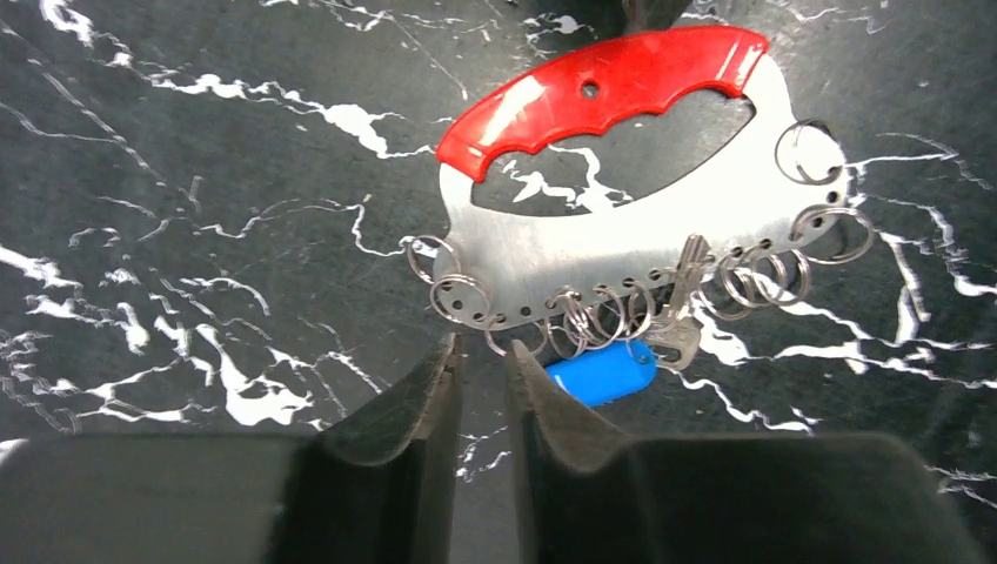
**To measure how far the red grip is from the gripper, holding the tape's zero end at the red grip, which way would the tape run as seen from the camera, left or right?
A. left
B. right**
A.

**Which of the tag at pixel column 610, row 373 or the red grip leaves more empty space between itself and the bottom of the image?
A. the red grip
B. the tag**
A.

